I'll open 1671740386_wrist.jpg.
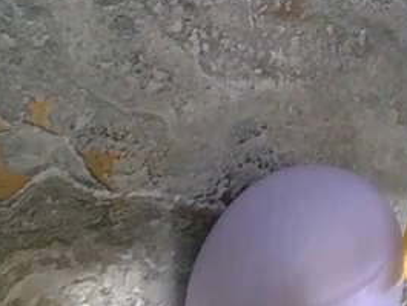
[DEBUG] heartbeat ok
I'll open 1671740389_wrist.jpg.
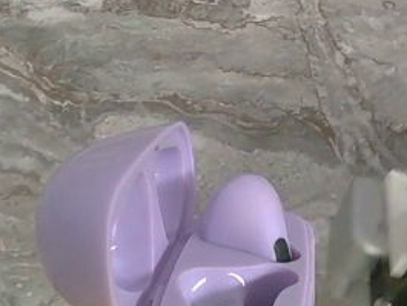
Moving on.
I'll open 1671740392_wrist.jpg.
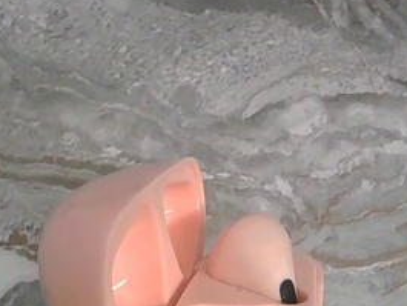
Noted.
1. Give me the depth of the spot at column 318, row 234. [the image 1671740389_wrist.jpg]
About 37.1 cm from the camera.
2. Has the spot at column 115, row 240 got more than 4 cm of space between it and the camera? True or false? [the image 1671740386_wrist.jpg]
True
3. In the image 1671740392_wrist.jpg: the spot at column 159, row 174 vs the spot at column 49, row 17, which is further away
The spot at column 49, row 17, I'd say.
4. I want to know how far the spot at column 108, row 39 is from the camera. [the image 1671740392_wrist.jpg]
Somewhere near 24.4 cm.
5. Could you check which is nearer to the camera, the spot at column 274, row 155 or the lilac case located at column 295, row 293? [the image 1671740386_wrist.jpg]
The closer one is the lilac case located at column 295, row 293.
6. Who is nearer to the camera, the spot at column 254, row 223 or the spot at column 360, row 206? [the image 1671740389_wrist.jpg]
It's the spot at column 254, row 223.
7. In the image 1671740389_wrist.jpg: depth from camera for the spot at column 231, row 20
The camera is 46.4 cm from the spot at column 231, row 20.
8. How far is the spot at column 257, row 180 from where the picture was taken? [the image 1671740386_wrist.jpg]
Depth: 11.6 cm.
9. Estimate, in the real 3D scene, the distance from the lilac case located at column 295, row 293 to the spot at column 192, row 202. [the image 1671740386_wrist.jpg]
2.3 cm
